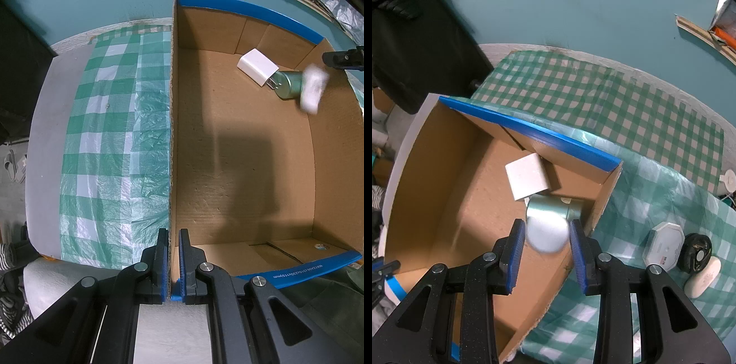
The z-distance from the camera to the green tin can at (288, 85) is seven inches.
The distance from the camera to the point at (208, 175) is eight inches.
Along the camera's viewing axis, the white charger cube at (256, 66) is seven inches out.
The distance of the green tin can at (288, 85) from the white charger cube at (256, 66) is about two inches.
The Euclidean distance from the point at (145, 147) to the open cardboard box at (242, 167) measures five inches.
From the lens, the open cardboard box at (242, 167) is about eight inches away.
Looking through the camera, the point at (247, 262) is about six inches away.
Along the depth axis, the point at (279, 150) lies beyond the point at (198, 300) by six inches.
